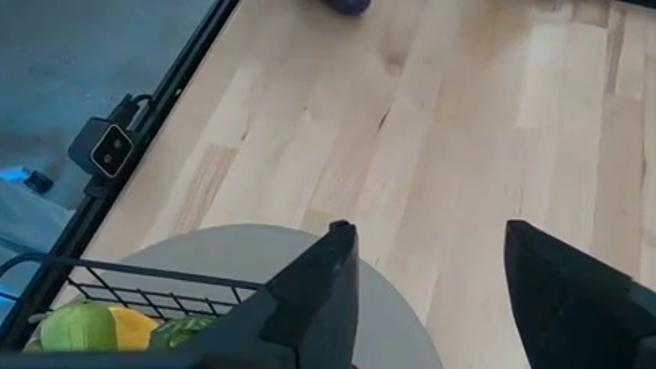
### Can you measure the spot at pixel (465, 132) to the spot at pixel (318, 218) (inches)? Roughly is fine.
7 inches

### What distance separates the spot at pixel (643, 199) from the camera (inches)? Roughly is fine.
18 inches

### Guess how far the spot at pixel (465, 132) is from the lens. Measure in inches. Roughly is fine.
20 inches

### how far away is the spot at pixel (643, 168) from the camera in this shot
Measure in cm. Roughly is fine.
48 centimetres

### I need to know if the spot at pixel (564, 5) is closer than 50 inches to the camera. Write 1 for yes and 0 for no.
1

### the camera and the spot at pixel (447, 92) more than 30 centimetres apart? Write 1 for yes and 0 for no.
1

